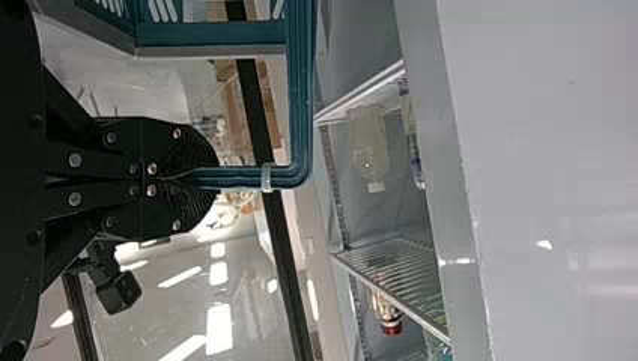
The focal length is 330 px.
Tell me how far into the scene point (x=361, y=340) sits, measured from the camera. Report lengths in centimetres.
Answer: Approximately 70.2 centimetres
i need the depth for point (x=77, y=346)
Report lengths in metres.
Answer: Approximately 0.718 metres
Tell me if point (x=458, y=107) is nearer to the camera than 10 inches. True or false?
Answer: True
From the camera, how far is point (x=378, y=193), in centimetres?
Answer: Approximately 67.5 centimetres
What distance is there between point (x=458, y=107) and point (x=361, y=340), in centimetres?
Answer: Approximately 63.9 centimetres
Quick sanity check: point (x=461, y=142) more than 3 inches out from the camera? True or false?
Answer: True
